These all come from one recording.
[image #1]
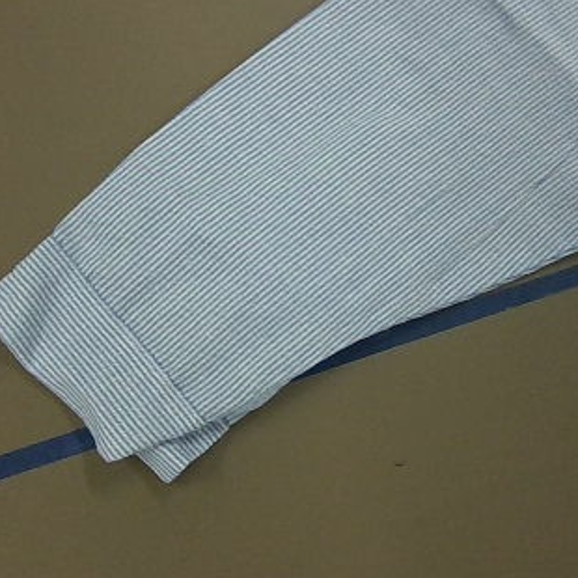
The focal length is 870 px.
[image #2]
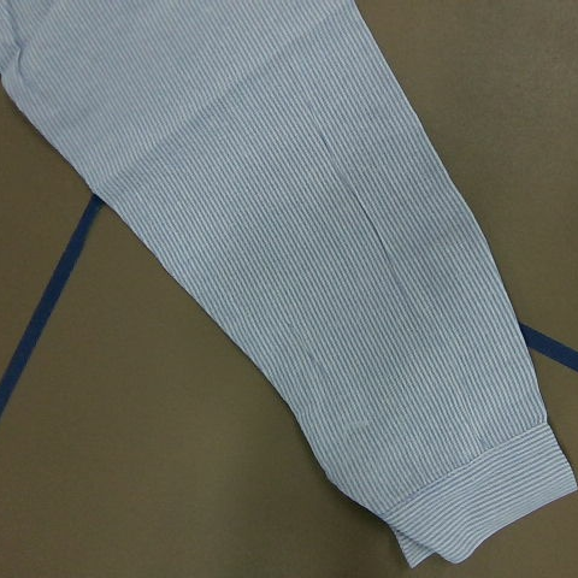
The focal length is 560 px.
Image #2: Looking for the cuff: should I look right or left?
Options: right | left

right

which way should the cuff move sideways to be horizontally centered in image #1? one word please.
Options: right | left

right

